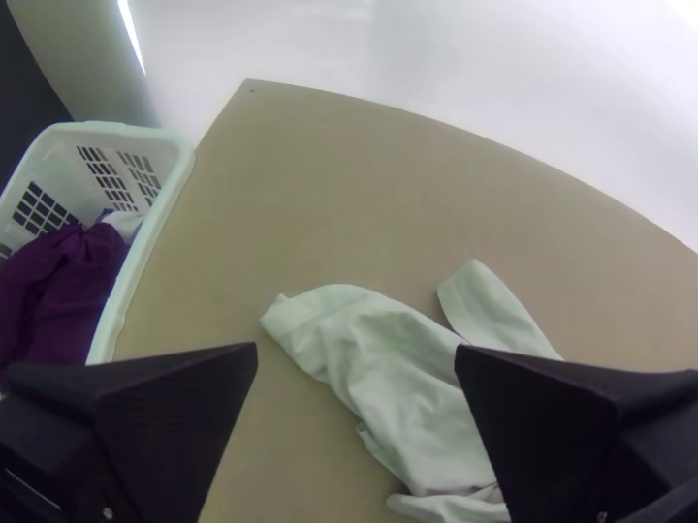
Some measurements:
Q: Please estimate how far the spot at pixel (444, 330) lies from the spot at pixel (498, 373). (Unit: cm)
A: 19.6 cm
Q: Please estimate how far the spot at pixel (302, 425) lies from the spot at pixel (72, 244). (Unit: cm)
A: 44.1 cm
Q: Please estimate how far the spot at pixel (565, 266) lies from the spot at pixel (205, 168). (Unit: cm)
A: 44.4 cm
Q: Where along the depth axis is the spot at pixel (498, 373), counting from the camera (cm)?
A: 7.8 cm
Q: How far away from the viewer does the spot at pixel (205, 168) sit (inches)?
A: 14.0 in
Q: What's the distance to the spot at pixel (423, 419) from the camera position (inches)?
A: 9.5 in
